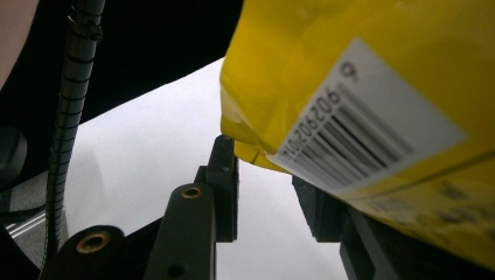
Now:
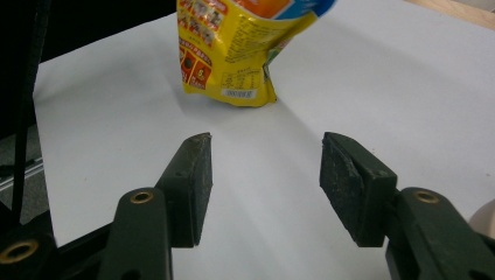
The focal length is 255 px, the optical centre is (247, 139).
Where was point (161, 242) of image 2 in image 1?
on the gripper
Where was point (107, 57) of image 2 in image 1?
[130, 123]
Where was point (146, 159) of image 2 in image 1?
hidden
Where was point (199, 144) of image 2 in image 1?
on the gripper
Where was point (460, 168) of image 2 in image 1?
out of view
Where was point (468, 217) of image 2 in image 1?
out of view
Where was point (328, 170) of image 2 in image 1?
on the gripper
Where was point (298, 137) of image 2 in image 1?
hidden
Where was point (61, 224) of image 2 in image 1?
out of view
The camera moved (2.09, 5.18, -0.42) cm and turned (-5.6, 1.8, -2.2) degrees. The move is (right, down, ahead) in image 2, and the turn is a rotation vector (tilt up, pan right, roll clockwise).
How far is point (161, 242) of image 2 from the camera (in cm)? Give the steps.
In image 1: it moves with the camera, so can't triangulate
Depth by eye ≈ 5.4 cm
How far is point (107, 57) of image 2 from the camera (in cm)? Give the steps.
In image 1: (130, 123)
Lens distortion: small
Corrected for the turn = (130, 123) rotated by (5.6, -1.8, 2.2) degrees = (120, 93)
Disparity in y = 93 − 57 = 36 px
Pixels from centre = 93 − 139 = -46 px
Depth = (focal length × move down − pixels from centre × move ahead) / disparity = (255 × 5.18 − (-46) × (-0.42)) / 36 = (1320.9 − 19.32) / 36 = 1301.58 / 36 = 36.2 cm
